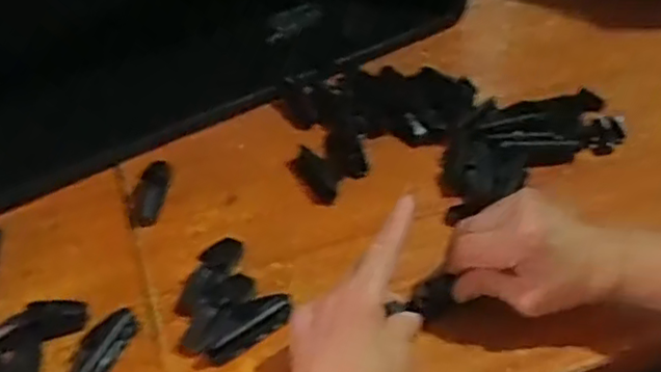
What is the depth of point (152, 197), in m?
0.624
